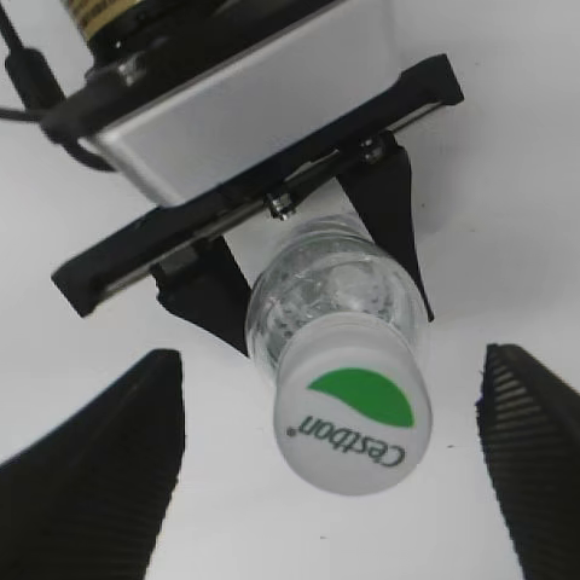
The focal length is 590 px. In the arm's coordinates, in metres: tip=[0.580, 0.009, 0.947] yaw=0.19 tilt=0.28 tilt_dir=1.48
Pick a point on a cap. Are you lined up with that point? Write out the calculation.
Cap: pixel (352, 421)
Spot straight below the gripper: (336, 392)
Offset right in the image ≈ 0.001 m
Offset up in the image ≈ 0.001 m
Image right, in the arm's axes = (cos(yaw), sin(yaw)) = (cos(0.19), sin(0.19)) = (0.982, 0.189)
Image up, in the arm's axes = (-sin(yaw), cos(yaw)) = (-0.189, 0.982)
Move = offset right × image right + offset up × image up = 0.001 × (0.982, 0.189) + 0.001 × (-0.189, 0.982) = (0.001, 0.001) m
Goal = tip + move = (0.580, 0.009) + (0.001, 0.001) = (0.581, 0.010) m
Distance to move = √(0.001² + 0.001²) = 0.001 m
Lined up (within 0.02 m)? 0.001 < 0.02, so yes
